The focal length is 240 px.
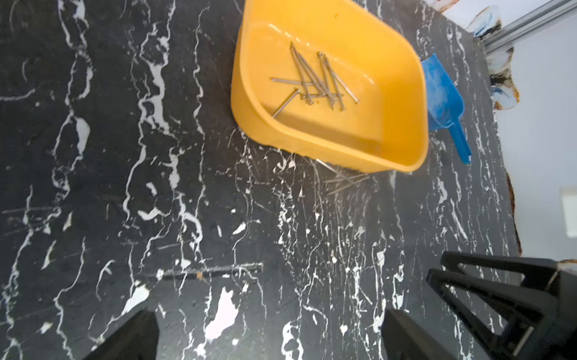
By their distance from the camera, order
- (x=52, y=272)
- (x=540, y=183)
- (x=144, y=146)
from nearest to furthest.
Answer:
(x=52, y=272)
(x=144, y=146)
(x=540, y=183)

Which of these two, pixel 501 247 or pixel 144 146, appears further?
pixel 501 247

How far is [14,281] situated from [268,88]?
25.8 cm

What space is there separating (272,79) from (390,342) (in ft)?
0.819

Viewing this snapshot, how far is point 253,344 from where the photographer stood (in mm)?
218

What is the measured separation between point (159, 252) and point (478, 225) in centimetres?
53.1

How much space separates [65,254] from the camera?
0.521 ft

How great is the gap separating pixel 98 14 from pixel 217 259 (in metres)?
0.224

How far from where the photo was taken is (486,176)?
51.1 cm

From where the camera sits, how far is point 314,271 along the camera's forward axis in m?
0.265

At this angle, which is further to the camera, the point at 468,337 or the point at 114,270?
the point at 468,337

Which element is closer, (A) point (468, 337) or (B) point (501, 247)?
(A) point (468, 337)

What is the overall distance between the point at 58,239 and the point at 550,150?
82.7 centimetres

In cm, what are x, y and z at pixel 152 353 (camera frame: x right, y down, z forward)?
(-5.2, 6.2, 8.6)

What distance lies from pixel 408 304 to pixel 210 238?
11.25 inches

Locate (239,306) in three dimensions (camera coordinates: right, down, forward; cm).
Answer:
(-4.7, 11.0, 21.6)

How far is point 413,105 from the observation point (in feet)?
1.044

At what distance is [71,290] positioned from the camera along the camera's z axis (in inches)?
6.17

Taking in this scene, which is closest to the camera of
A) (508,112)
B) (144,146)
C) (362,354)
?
(144,146)

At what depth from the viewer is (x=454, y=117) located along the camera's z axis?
1.455 feet

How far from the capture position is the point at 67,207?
164 mm

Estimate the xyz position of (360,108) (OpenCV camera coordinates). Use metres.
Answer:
(0.097, -0.092, 0.339)

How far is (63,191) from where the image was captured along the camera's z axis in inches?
6.47
